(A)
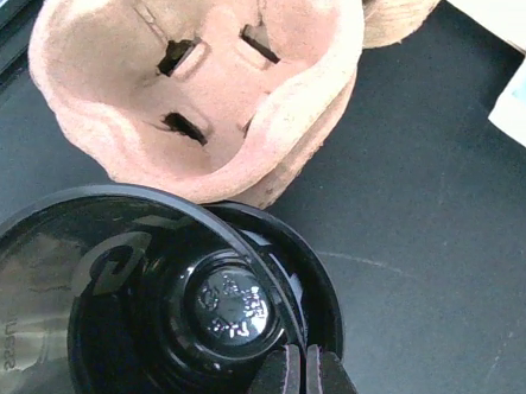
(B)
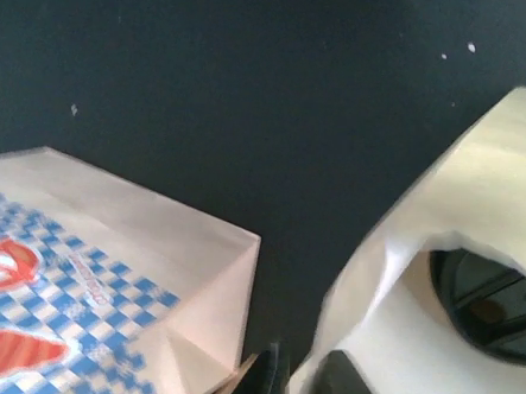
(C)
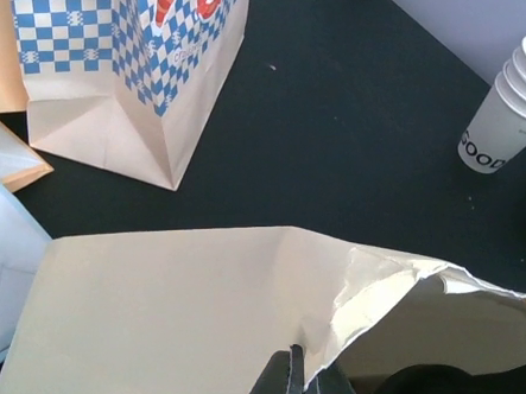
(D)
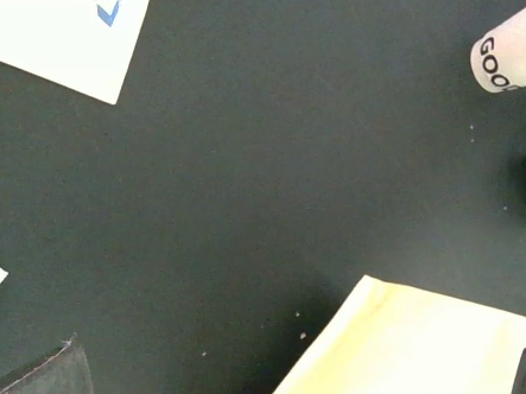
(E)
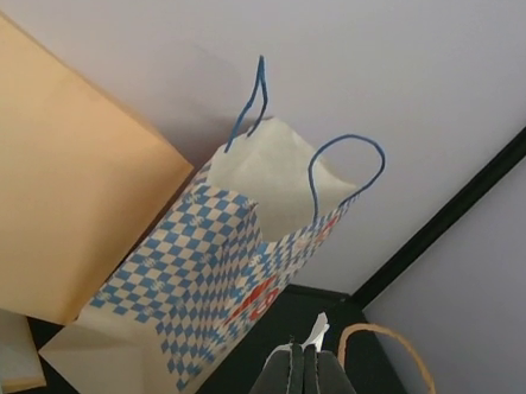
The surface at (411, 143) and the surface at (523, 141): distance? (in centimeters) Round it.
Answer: 24 cm
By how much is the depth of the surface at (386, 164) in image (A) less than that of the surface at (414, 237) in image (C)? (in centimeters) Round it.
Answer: 24 cm
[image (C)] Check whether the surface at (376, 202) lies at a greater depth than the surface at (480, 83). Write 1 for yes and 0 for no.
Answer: 0
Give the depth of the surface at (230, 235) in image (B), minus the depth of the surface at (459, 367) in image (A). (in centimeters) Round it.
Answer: 14 cm
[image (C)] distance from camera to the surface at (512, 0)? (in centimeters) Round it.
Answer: 68 cm
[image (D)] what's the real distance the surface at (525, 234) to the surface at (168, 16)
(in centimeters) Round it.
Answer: 42 cm
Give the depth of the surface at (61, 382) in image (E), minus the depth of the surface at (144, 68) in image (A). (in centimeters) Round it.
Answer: 28 cm
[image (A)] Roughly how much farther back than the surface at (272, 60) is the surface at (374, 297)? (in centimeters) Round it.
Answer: 5 cm
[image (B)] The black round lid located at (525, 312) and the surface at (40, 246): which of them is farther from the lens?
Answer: the surface at (40, 246)
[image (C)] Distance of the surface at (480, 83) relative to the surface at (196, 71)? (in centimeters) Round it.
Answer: 48 cm
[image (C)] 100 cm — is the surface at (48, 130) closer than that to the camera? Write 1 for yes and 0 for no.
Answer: 1
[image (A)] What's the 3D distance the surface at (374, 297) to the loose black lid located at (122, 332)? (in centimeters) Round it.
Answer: 15 cm
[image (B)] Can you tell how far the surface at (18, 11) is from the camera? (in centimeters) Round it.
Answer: 50 cm
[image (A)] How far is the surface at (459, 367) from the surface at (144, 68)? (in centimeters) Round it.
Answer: 23 cm
